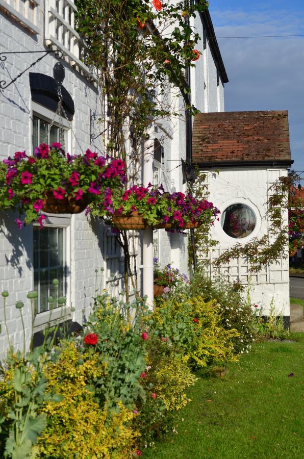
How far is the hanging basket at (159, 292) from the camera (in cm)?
907.0
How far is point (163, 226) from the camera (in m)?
6.902
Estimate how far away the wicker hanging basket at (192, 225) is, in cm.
765.2
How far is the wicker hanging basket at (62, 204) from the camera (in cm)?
436.7
